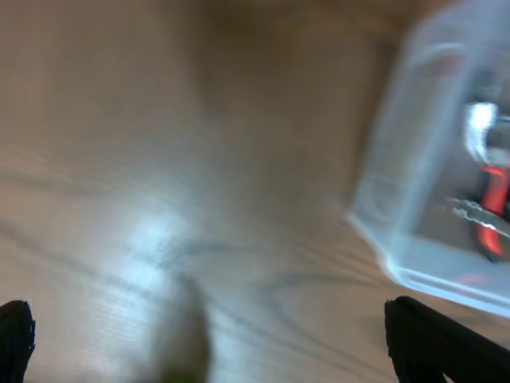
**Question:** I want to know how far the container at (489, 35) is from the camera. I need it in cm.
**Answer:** Somewhere near 26.3 centimetres.

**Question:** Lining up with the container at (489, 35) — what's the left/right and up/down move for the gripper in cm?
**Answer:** Move 20.7 centimetres right and 6.5 centimetres up.

